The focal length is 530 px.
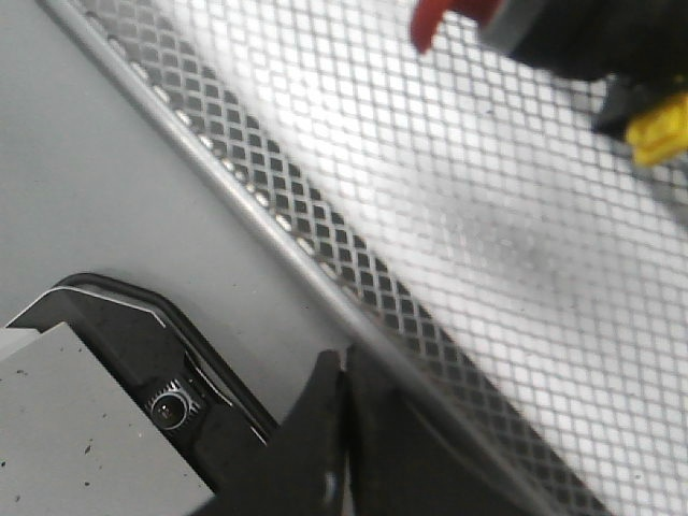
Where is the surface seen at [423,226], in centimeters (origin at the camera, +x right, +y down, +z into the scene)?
(3.1, -0.7, 20.0)

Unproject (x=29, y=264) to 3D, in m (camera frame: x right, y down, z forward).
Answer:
(-0.552, 0.034, 0.948)

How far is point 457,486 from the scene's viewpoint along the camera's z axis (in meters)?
0.064

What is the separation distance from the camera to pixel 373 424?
0.269 ft

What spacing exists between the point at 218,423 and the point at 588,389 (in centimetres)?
68.4

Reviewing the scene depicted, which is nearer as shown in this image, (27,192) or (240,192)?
(240,192)

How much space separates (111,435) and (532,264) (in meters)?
0.602

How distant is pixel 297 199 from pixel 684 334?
0.155 m

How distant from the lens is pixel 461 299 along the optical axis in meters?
0.200

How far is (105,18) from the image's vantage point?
203 mm

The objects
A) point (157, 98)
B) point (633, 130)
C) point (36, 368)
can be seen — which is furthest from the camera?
point (36, 368)

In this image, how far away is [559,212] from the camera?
202mm

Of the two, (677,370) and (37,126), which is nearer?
(677,370)

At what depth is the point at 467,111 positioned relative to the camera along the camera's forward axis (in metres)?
0.202

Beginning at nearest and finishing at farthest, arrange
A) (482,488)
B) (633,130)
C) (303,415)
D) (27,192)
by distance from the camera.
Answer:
(482,488) → (303,415) → (633,130) → (27,192)

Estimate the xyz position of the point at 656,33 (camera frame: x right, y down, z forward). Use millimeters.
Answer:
(69, -47, 117)

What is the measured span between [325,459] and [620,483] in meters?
0.176

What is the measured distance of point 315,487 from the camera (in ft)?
0.214

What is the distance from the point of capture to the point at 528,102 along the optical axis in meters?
0.203

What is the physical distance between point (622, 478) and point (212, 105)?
208 millimetres

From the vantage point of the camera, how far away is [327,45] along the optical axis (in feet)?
0.665

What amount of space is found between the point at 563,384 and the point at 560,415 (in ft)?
0.038
